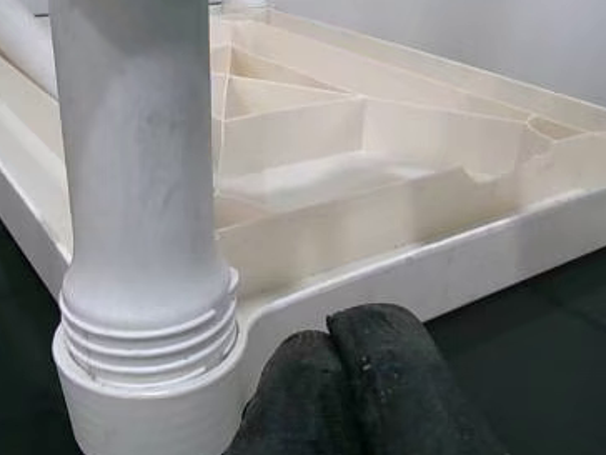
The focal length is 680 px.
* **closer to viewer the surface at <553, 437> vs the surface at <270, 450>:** The surface at <270, 450>
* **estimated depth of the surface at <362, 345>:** 7.7cm
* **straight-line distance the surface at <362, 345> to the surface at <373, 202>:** 19.0cm
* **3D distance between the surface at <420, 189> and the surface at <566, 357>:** 8.7cm
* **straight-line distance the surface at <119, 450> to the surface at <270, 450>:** 12.0cm
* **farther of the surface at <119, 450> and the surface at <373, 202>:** The surface at <373, 202>
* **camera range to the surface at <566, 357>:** 25.4cm
